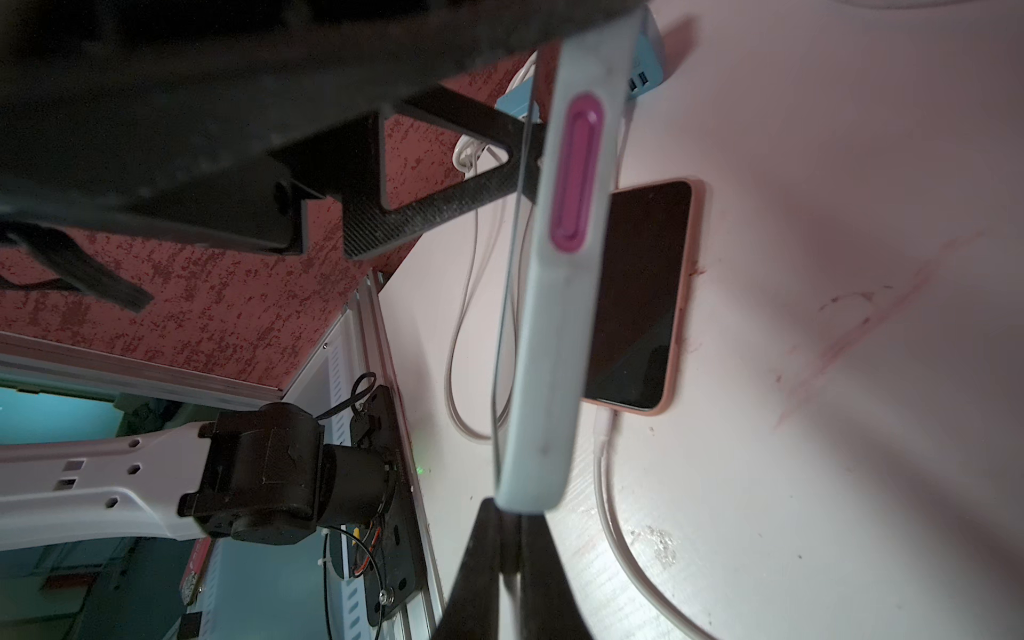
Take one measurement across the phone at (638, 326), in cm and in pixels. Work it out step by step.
Physical size ~ 14.7 cm
Edges: (627, 411), (657, 183)
Size in the image = sqrt((657 - 627)**2 + (411 - 183)**2) = 230 px
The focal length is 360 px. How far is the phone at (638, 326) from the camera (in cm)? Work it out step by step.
Depth = focal length * physical size / size in the image = 360 * 14.7 / 230 = 23.0 cm
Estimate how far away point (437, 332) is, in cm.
39.3
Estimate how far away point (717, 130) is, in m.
0.248
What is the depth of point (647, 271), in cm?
23.5
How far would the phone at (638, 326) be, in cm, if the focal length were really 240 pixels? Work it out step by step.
Depth = focal length * physical size / size in the image = 240 * 14.7 / 230 = 15.3 cm
